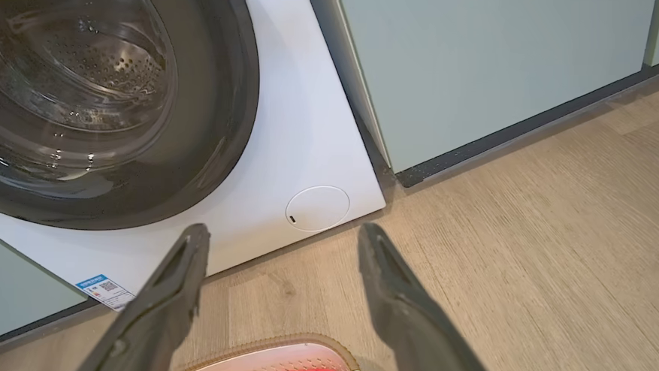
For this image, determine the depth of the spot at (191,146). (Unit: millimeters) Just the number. 482
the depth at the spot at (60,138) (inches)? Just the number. 18.7
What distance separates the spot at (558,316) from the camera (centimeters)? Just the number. 51.1
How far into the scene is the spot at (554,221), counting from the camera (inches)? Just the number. 23.7
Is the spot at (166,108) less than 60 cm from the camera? Yes.
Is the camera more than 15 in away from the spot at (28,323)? Yes.
